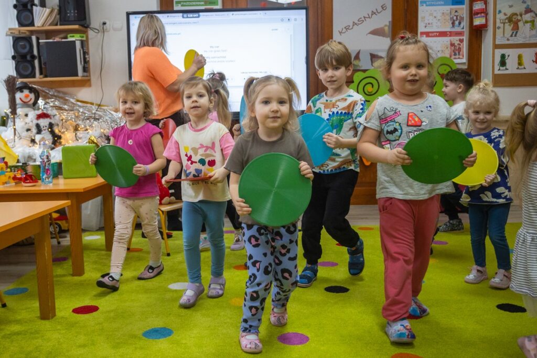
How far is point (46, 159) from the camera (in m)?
2.822
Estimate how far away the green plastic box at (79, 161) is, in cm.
306.2
